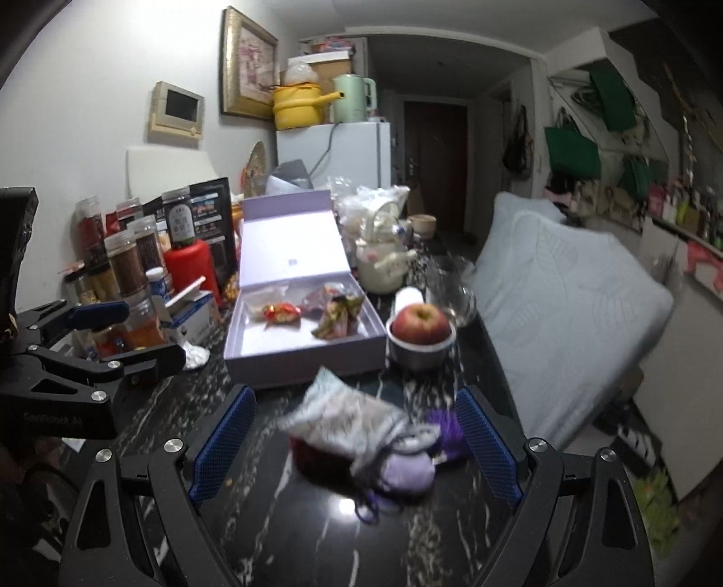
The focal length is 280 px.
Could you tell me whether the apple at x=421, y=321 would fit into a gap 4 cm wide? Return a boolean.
False
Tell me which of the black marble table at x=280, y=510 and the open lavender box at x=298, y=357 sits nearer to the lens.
The black marble table sits closer.
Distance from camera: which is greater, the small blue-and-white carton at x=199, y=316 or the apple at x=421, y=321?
The small blue-and-white carton, I'd say.
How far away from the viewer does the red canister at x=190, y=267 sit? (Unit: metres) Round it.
About 0.46 m from the camera.
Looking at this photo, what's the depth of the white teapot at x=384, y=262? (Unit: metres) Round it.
Around 0.52 m.
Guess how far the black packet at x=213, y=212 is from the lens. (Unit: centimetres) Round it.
It's about 54 cm away.
